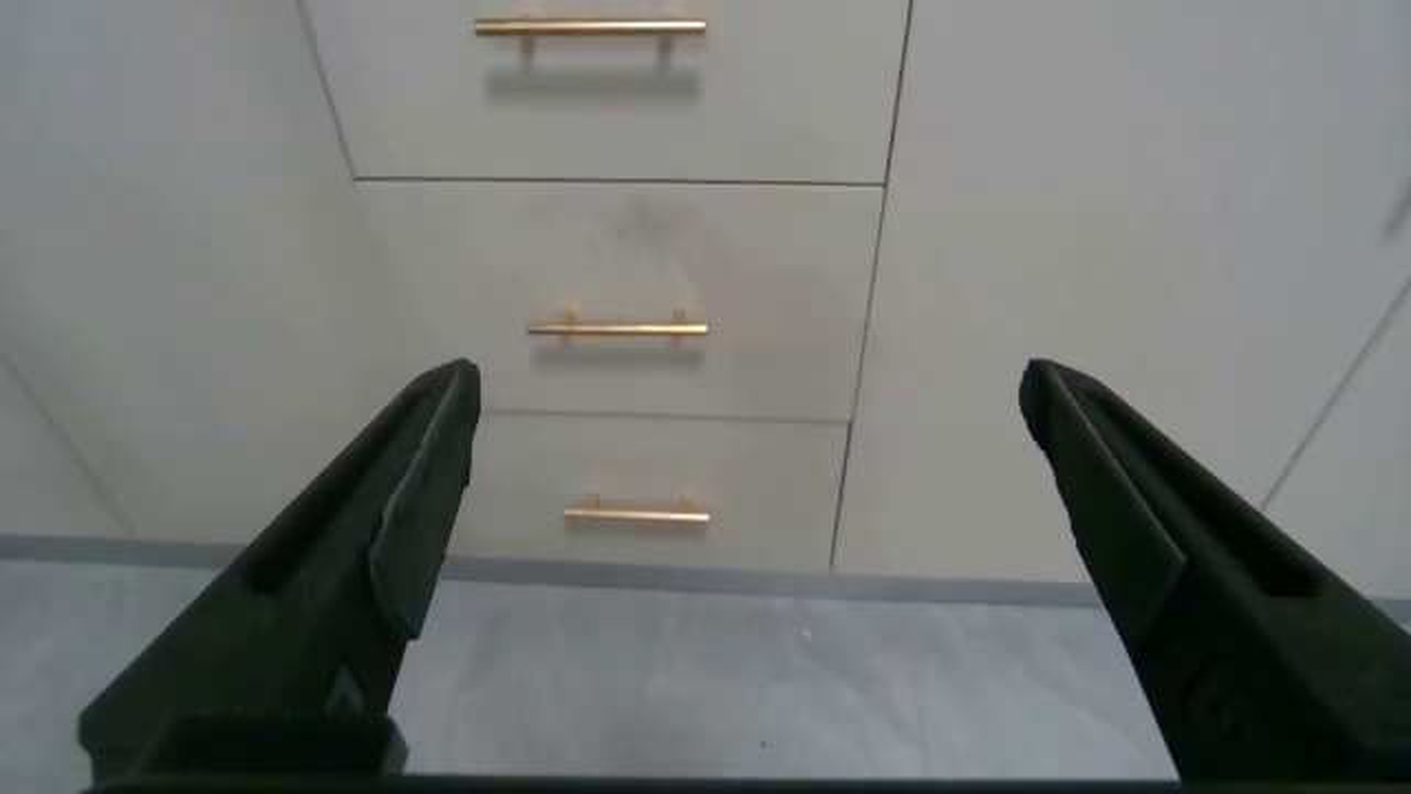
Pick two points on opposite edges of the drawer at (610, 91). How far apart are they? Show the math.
Real size ~ 37.2 cm
Edges: (331, 91), (896, 91)
Size in the image = 896 - 331 = 565 px
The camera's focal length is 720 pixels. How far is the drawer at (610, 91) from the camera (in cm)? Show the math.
Distance = focal length * real size / size in the image = 720 * 37.2 / 565 = 47.4 cm
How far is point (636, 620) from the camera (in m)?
0.851
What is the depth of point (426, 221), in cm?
53.6
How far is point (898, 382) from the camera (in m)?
0.621
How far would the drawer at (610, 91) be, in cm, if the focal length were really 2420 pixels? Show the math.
Distance = focal length * real size / size in the image = 2420 * 37.2 / 565 = 159.3 cm
